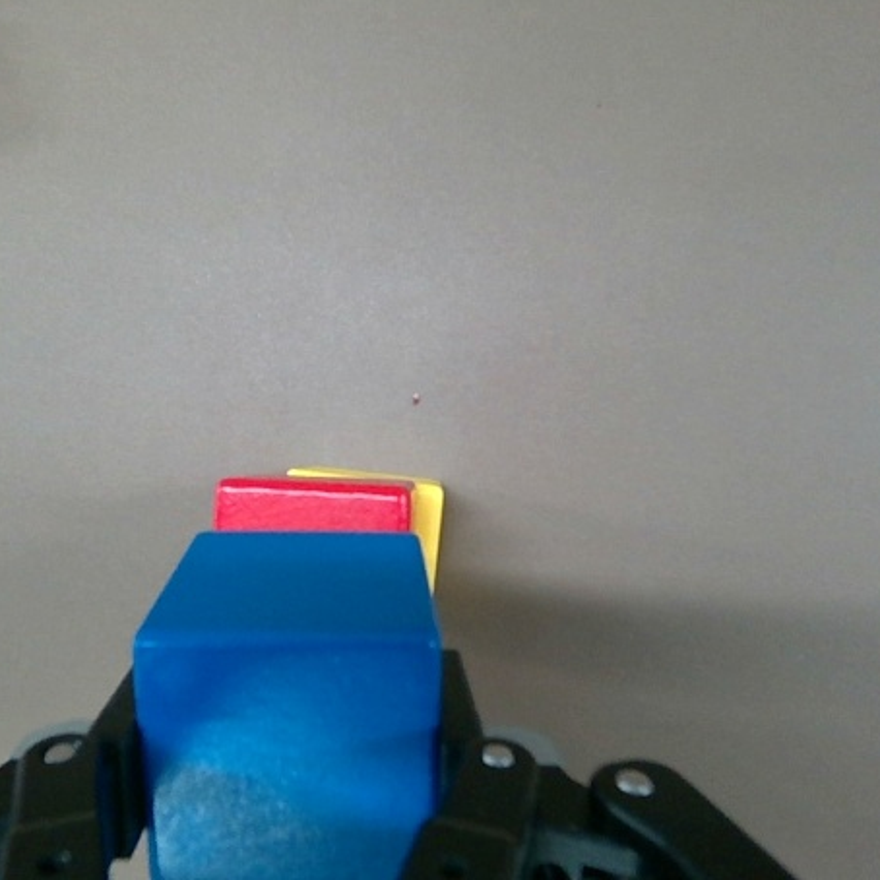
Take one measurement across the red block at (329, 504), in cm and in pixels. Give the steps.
Physical size ≈ 4.9 cm
Endpoints: (216, 503), (411, 505)
Size in the image = √((411 - 216)² + (505 - 503)²) = 195 px
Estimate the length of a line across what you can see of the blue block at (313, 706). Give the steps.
Physical size ≈ 5.1 cm
Endpoints: (138, 706), (439, 706)
Size in the image = 439 - 138 = 301 px
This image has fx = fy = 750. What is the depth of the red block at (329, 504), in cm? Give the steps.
Depth = focal length · physical size / size in the image = 750 · 4.9 / 195 = 18.8 cm
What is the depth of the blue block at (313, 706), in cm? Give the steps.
Depth = focal length · physical size / size in the image = 750 · 5.1 / 301 = 12.7 cm
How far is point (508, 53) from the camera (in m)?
0.277
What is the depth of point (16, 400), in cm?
29.3
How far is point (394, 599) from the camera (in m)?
0.140
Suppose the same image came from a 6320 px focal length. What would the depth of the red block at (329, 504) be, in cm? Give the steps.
Depth = focal length · physical size / size in the image = 6320 · 4.9 / 195 = 158.8 cm
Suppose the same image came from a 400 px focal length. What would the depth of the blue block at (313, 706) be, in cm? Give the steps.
Depth = focal length · physical size / size in the image = 400 · 5.1 / 301 = 6.8 cm
